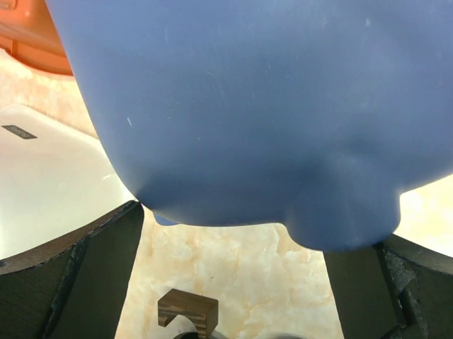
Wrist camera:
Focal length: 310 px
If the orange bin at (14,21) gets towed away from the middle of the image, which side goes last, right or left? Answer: Right
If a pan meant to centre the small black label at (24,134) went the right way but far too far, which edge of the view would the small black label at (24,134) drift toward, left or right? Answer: Right
